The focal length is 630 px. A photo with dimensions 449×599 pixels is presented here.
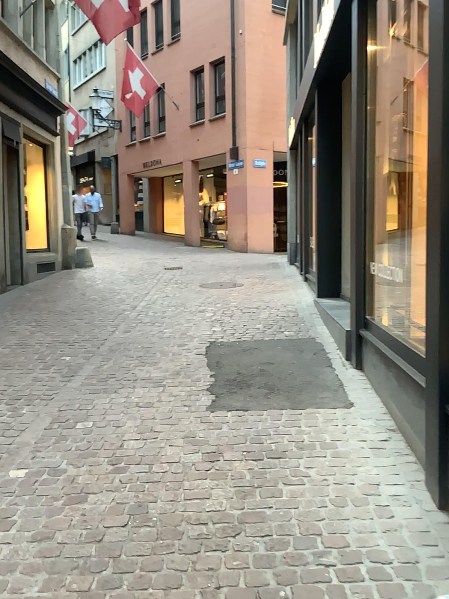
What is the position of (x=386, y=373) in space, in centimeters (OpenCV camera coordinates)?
(98, 45, 384)

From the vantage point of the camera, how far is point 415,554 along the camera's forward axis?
2.30 meters

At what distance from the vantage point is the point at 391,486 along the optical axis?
2.85 meters

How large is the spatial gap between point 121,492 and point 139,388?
63.8 inches

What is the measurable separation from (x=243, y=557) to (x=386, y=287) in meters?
2.07

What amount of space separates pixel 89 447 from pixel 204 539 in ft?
3.83

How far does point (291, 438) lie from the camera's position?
3.46m

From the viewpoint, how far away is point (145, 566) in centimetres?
230

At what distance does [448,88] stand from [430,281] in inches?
30.8

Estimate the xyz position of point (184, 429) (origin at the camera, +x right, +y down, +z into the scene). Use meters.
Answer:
(-0.23, 0.75, 3.66)

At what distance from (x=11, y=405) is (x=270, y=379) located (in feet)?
5.77

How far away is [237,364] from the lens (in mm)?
5007

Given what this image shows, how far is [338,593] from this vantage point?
2097 millimetres

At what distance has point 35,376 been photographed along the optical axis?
483 centimetres

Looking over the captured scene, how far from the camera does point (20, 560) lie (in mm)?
2382

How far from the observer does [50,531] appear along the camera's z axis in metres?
2.58

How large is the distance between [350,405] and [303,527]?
1.52 metres

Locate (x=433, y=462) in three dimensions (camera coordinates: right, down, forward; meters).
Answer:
(0.88, 0.69, 2.67)
